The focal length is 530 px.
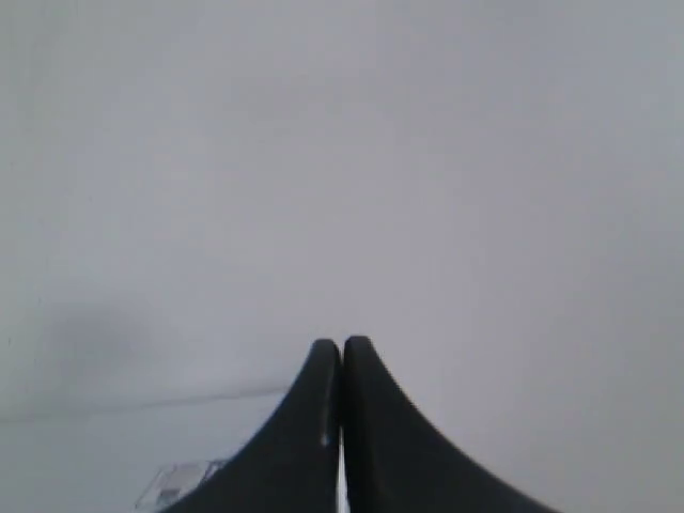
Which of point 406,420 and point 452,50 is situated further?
point 452,50

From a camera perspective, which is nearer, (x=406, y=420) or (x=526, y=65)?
(x=406, y=420)

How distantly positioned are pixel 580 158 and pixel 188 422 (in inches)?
19.90

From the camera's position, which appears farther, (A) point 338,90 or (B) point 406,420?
(A) point 338,90

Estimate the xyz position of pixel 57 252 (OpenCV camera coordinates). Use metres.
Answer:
(-0.312, 0.021, 0.585)

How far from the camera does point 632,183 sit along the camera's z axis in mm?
569

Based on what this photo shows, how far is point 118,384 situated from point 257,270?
0.679ft

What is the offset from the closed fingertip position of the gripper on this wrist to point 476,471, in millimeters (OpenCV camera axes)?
(18, -2, -53)

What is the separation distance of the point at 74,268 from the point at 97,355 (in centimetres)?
10.1

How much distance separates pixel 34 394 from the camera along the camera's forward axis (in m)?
0.606

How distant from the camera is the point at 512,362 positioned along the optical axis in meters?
0.593

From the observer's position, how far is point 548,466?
1.985ft

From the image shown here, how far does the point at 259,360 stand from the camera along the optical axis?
1.969ft

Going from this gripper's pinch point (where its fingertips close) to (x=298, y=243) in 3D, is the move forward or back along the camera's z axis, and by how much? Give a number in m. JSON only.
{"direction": "forward", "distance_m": 0.460}

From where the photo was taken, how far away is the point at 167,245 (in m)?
0.583

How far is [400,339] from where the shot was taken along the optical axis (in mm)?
593

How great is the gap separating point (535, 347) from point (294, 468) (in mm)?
577

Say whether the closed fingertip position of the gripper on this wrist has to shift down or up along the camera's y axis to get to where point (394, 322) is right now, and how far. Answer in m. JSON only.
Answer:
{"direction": "down", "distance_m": 0.067}

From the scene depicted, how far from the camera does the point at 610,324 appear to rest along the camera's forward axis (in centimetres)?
58.7

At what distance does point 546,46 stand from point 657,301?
0.990 feet

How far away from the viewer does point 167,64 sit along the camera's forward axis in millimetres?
566

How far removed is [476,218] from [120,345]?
0.421 m

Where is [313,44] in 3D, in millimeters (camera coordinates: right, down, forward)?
(-28, -201, 561)

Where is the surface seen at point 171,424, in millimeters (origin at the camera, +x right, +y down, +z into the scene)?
(-180, 203, 565)

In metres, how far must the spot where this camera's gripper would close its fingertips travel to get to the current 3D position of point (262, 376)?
0.508
